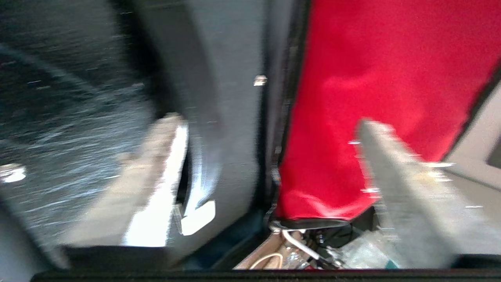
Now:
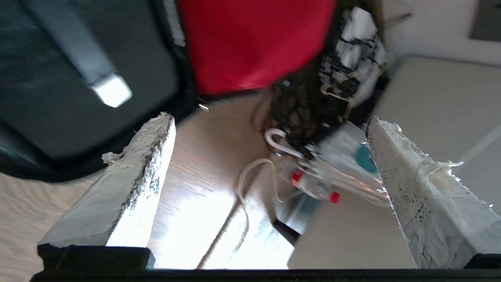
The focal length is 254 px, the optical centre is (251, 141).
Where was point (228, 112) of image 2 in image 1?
hidden
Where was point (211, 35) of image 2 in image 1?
[312, 159]
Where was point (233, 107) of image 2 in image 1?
hidden
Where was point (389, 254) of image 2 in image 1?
out of view
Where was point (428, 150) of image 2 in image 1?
hidden
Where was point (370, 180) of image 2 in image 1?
out of view
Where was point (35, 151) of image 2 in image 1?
out of view
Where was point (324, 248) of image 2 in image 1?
out of view
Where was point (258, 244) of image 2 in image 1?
out of view
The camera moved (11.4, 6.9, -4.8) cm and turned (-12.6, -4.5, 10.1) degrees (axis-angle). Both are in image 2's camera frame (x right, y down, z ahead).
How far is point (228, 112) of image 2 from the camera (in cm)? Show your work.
In image 1: hidden, so can't triangulate
Depth ≈ 58.0 cm
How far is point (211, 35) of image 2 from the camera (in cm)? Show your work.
In image 1: (312, 159)
Lens distortion: small
Without the rotation = (312, 159) rotated by (12.6, 4.5, -10.1) degrees = (332, 90)
Shift in x = 332 - 211 = 121 px
Pixels from centre = 332 - 251 = 81 px
Depth = (focal length × move right - pixels from centre × move ahead) / shift = (254 × 11.4 - 81 × (-4.8)) / 121 = (2895.6 - (-388.8)) / 121 = 3284.4 / 121 = 27.1 cm
